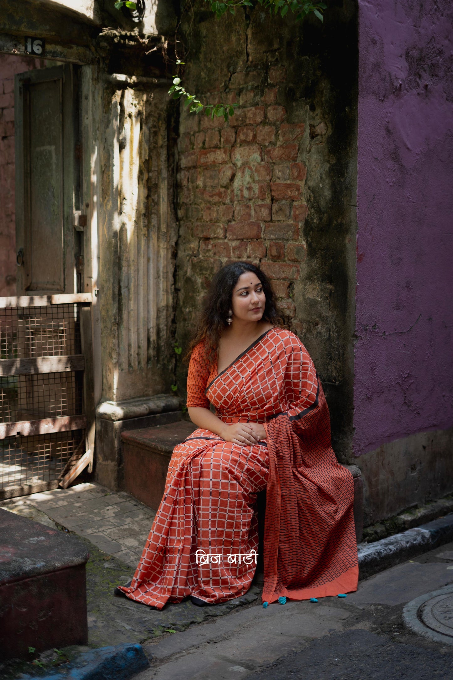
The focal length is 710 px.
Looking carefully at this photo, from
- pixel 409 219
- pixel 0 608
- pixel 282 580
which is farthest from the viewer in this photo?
pixel 409 219

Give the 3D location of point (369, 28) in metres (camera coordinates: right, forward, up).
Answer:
(0.76, 3.80, 1.66)

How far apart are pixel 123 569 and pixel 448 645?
1637 millimetres

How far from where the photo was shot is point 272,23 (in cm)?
413

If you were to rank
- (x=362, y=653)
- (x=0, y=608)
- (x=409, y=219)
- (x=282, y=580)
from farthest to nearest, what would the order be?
(x=409, y=219) → (x=282, y=580) → (x=362, y=653) → (x=0, y=608)

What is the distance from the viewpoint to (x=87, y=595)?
343cm

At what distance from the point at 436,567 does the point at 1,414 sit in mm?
3290

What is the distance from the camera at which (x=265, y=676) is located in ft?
9.15

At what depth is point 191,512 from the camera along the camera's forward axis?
345 centimetres

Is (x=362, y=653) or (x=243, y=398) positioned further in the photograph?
(x=243, y=398)

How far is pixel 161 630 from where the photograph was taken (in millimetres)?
3154

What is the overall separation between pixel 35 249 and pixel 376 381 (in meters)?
2.61

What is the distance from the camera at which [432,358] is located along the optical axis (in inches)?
176

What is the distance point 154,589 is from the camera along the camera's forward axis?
11.3ft

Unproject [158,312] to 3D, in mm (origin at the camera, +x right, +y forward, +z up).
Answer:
(-469, 4898, 188)

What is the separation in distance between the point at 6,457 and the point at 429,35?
3830 millimetres

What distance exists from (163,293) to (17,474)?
1533 mm

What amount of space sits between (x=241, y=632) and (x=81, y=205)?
2.85 meters

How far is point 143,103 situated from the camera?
4668 mm

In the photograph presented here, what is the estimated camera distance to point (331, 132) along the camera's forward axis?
12.7 feet

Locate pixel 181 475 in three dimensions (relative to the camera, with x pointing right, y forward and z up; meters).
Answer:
(-0.22, 3.46, -0.65)

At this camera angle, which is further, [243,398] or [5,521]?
[243,398]
